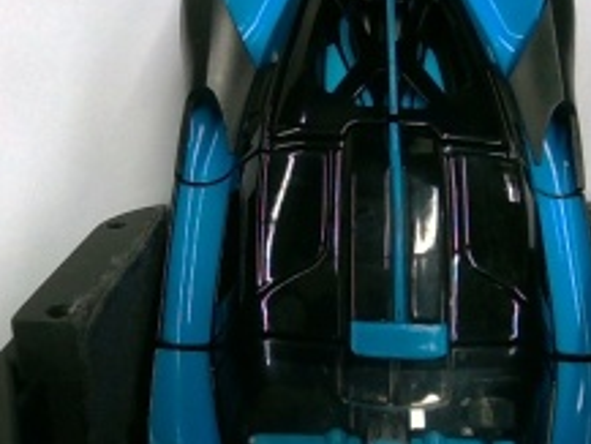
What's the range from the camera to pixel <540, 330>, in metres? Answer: 0.074
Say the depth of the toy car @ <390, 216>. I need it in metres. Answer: 0.074
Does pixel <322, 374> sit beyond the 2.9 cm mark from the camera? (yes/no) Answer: yes
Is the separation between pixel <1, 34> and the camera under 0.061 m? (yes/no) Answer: no
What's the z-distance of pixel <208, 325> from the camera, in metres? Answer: 0.075
